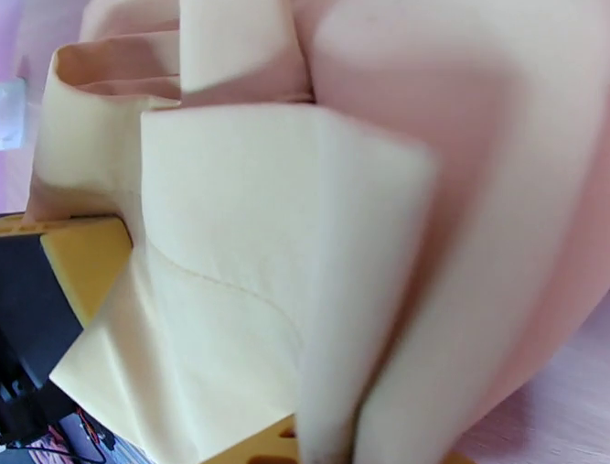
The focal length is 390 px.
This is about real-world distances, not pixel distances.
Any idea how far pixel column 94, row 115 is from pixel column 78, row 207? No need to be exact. I get 38 millimetres.
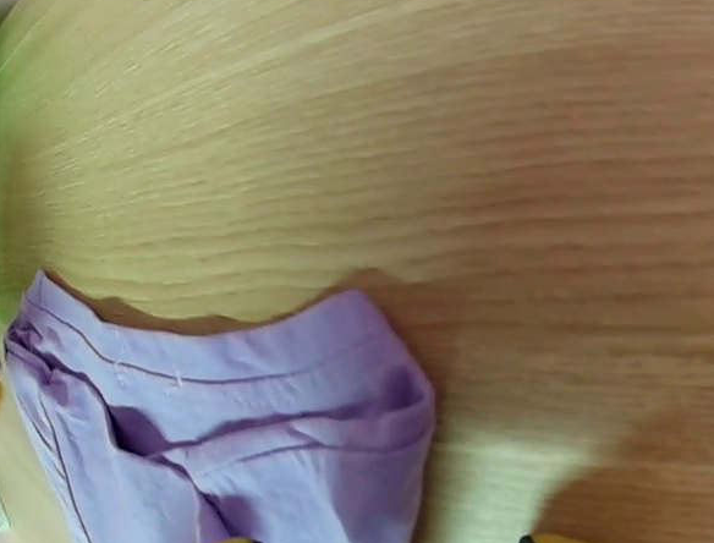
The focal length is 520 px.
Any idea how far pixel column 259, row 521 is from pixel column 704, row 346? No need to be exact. I get 114 millimetres.
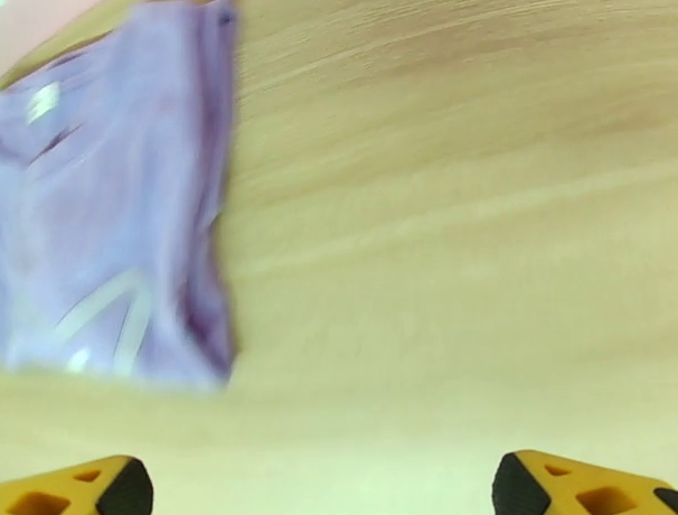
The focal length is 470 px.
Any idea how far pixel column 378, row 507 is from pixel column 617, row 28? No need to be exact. I get 253 millimetres.
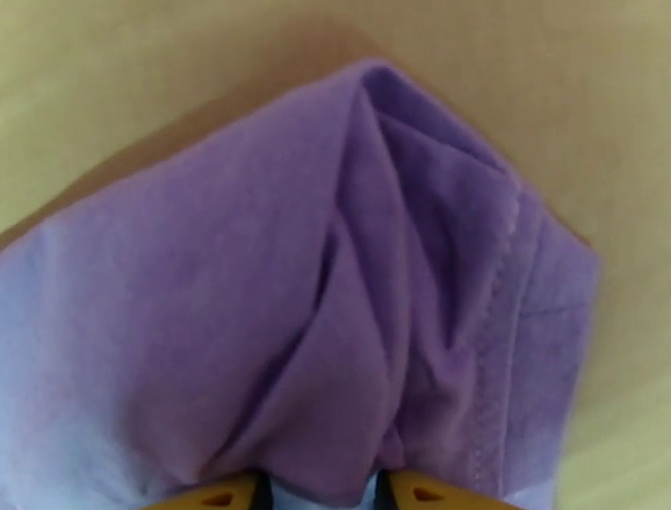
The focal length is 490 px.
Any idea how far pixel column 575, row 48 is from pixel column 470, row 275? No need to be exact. I get 41 millimetres.
